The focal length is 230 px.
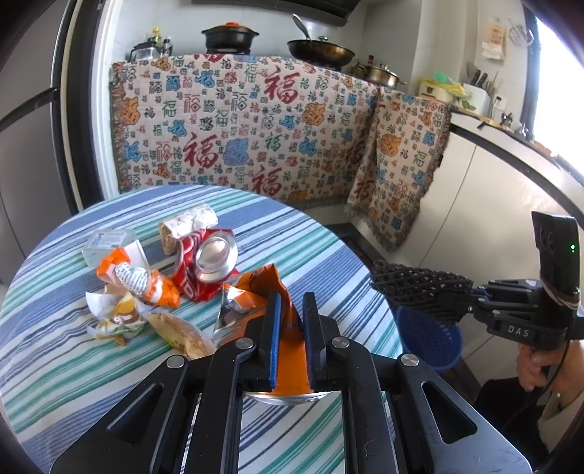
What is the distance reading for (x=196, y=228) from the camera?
26.9 centimetres

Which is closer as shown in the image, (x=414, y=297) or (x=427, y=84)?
(x=414, y=297)

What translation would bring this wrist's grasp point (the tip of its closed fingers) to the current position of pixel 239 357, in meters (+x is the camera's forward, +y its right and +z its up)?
(-0.062, -0.017, -0.005)

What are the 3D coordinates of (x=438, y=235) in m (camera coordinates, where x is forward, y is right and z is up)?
(0.676, 0.530, 0.023)

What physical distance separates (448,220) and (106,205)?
3.203ft

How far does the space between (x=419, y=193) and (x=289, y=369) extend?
31.65 inches

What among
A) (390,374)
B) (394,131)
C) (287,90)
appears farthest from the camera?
(394,131)

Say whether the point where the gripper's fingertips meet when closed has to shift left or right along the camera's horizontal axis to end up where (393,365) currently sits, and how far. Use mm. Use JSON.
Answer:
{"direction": "right", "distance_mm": 38}

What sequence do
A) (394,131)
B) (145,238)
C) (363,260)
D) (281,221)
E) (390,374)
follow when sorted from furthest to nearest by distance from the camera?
(363,260), (394,131), (281,221), (145,238), (390,374)

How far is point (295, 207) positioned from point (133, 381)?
32.47 inches

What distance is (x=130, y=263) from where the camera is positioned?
21.2 cm

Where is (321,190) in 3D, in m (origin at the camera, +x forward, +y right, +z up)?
(0.903, 0.129, 0.214)

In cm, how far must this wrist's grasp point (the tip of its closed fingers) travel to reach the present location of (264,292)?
1.6

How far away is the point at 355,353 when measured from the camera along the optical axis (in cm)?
7.0

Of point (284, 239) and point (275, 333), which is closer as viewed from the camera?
point (275, 333)

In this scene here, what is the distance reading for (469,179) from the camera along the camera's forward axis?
1.722 feet

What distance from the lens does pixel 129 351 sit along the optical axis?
0.561ft

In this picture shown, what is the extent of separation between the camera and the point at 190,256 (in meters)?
0.23

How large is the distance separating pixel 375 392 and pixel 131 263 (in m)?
0.27

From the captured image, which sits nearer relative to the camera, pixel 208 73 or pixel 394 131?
pixel 208 73

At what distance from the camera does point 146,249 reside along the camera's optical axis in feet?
0.96

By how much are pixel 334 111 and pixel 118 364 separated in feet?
2.81

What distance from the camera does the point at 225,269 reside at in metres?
0.23

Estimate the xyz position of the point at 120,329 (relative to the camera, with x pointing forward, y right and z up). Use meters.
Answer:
(0.151, -0.155, -0.080)

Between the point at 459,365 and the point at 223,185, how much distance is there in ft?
3.60

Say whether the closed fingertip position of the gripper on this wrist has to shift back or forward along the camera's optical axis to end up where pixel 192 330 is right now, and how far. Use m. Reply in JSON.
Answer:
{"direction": "forward", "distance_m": 0.056}

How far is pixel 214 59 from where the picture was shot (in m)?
0.43
